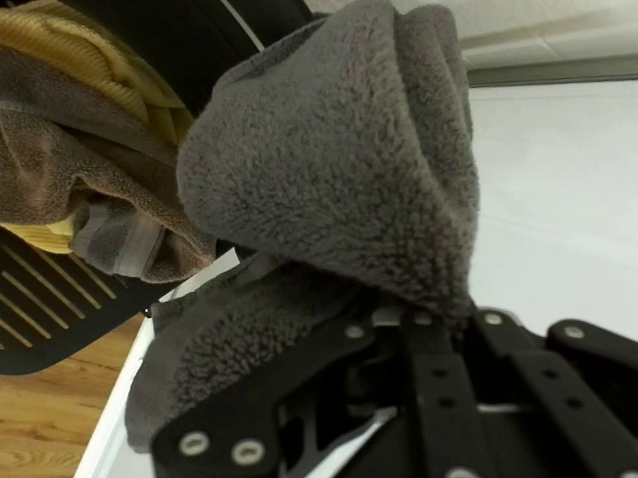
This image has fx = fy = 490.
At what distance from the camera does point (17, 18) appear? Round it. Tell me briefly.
Looks like 50 cm.
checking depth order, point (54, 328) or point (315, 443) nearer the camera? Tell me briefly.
Point (315, 443), by the look of it.
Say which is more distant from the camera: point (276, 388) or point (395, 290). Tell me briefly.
Point (395, 290), I'd say.
